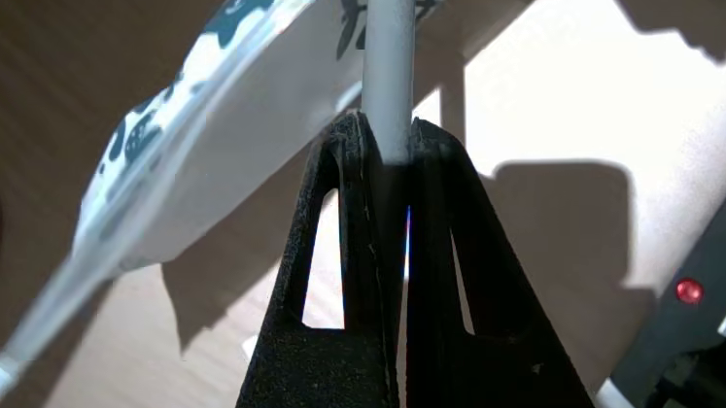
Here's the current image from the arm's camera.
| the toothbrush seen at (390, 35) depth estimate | 12.5 centimeters |
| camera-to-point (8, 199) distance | 32.2 centimeters |
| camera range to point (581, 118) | 26.1 centimeters |
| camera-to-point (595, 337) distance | 26.5 centimeters |
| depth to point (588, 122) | 26.1 centimeters |
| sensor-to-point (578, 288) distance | 26.3 centimeters |
